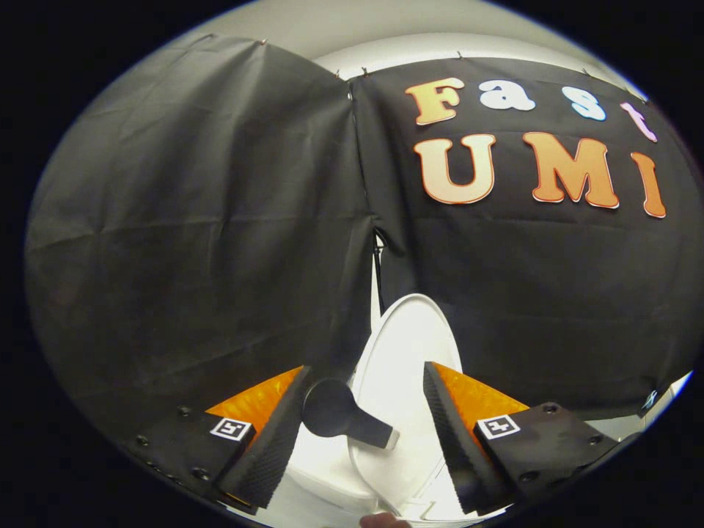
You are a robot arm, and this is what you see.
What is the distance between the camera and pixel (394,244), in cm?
approx. 113.5cm

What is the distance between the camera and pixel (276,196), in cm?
approx. 73.9cm

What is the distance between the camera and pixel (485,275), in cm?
approx. 85.8cm

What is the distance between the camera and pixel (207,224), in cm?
approx. 57.3cm

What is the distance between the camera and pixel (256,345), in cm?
approx. 69.7cm

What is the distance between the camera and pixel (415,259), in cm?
approx. 110.5cm

